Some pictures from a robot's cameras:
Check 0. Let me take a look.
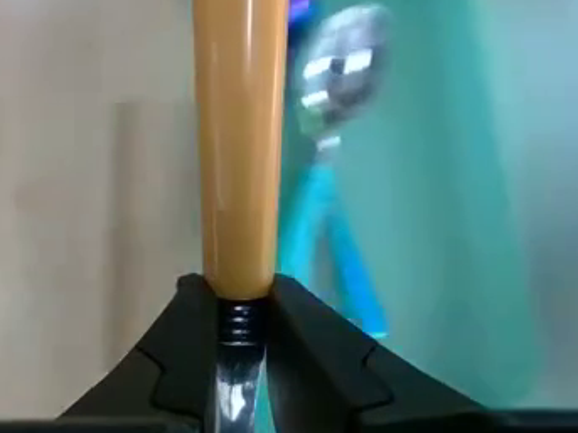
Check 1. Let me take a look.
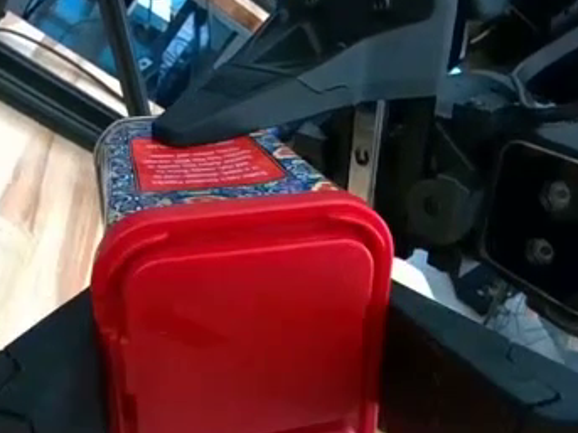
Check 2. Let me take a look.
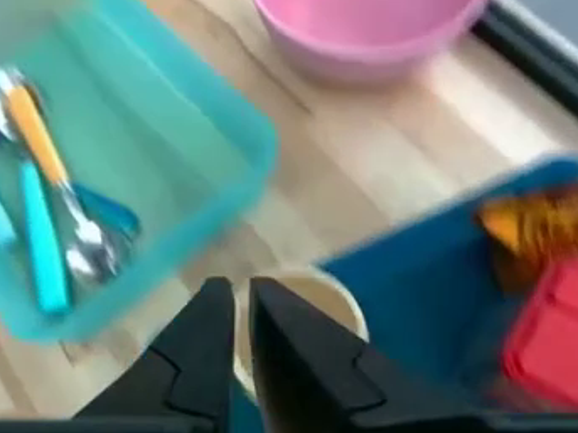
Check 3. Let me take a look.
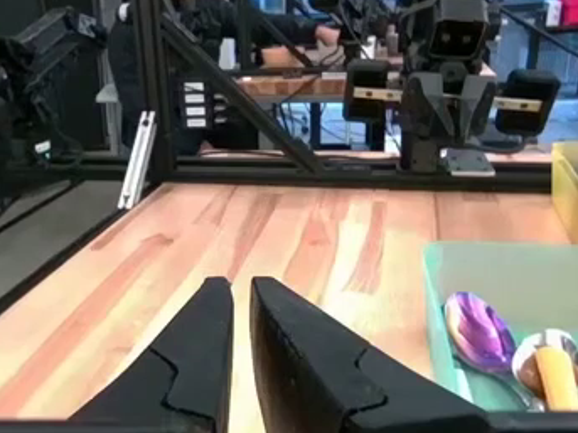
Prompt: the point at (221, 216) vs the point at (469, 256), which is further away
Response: the point at (221, 216)

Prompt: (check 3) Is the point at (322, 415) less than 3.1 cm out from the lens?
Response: nope

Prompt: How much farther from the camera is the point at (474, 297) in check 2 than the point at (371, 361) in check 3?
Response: 27.4 cm

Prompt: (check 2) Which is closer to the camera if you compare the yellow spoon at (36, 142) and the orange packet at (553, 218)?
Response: the orange packet

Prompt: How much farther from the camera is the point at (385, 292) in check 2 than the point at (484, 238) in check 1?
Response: 15.8 cm

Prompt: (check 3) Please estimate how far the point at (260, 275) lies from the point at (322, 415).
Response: 46.0 cm

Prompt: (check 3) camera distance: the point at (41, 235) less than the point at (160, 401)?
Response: nope

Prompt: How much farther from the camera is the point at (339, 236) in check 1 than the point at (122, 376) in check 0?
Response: 2.2 cm

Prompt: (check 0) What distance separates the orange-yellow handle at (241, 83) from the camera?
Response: 9.4 cm

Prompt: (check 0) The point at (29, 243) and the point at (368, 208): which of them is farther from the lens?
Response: the point at (368, 208)

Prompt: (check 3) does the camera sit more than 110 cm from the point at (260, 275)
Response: nope

